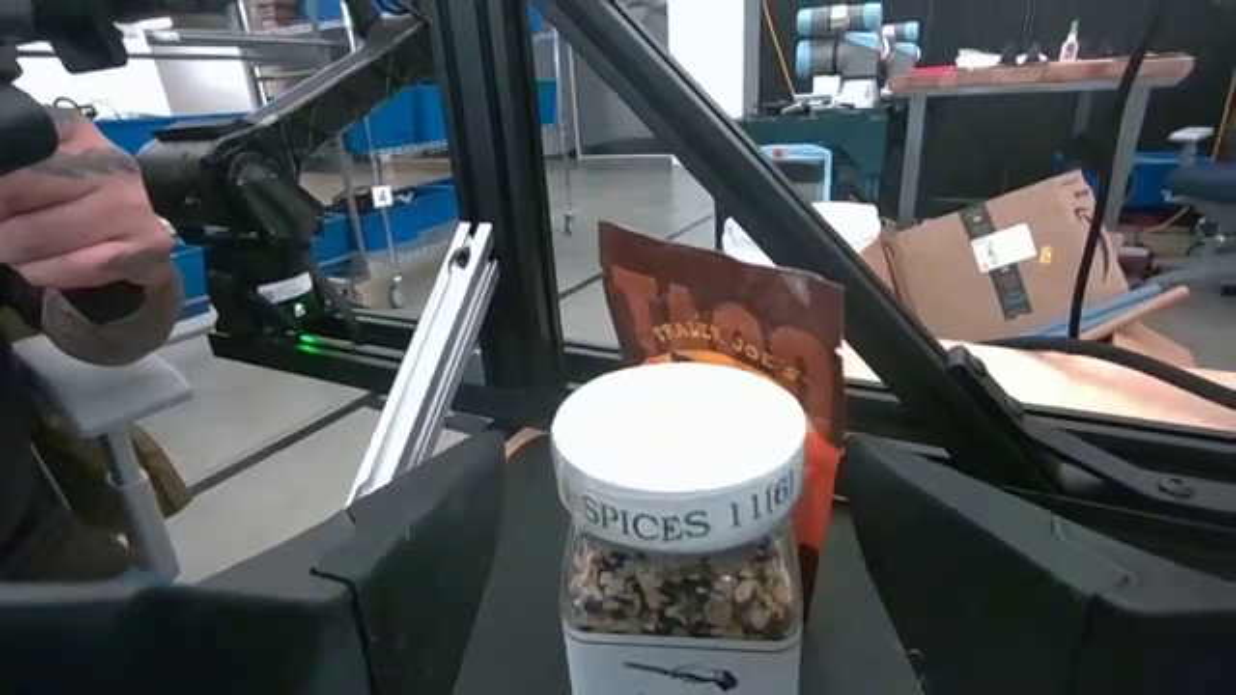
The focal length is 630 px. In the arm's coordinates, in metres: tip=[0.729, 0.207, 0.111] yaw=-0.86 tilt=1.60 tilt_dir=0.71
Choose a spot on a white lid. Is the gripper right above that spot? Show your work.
White lid: pixel (680, 522)
Spot straight below the gripper: (680, 457)
Gap right in the image ≈ -0.001 m
Gap up in the image ≈ -0.016 m
Image right, in the arm's axes = (cos(yaw), sin(yaw)) = (cos(-0.86), sin(-0.86)) = (0.652, -0.758)
Image up, in the arm's axes = (-sin(yaw), cos(yaw)) = (0.758, 0.652)
Move = gap right · image right + gap up · image up = -0.001 · (0.652, -0.758) + (-0.016) · (0.758, 0.652) = (-0.013, -0.010) m
Goal = tip + move = (0.729, 0.207) + (-0.013, -0.010) = (0.716, 0.197) m
Length of the move = √((-0.013)² + (-0.010)²) = 0.016 m
Lined up (within 0.02 m)? 0.016 < 0.02, so yes
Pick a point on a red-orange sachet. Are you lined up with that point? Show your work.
Red-orange sachet: pixel (730, 323)
Spot straight below the gripper: (680, 457)
Gap right in the image ≈ 0.018 m
Gap up in the image ≈ 0.052 m
Image right, in the arm's axes = (cos(yaw), sin(yaw)) = (cos(-0.86), sin(-0.86)) = (0.652, -0.758)
Image up, in the arm's axes = (-sin(yaw), cos(yaw)) = (0.758, 0.652)
Move = gap right · image right + gap up · image up = 0.018 · (0.652, -0.758) + 0.052 · (0.758, 0.652) = (0.051, 0.020) m
Goal = tip + move = (0.729, 0.207) + (0.051, 0.020) = (0.780, 0.227) m
Length of the move = √(0.051² + 0.020²) = 0.055 m
Lined up (within 0.02 m)? 0.055 ≥ 0.02, so no
